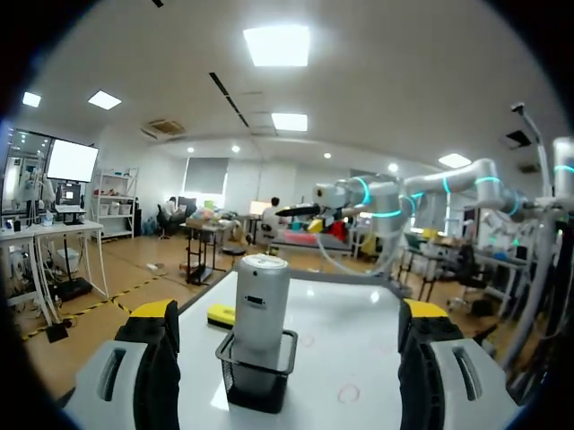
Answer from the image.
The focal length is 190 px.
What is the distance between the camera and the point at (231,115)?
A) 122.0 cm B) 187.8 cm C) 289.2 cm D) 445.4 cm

C) 289.2 cm

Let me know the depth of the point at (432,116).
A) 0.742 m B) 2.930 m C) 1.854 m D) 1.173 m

C) 1.854 m

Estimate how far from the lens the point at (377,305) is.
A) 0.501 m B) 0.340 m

A) 0.501 m

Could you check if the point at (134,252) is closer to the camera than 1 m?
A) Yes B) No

B) No

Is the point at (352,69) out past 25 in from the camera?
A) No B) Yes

B) Yes

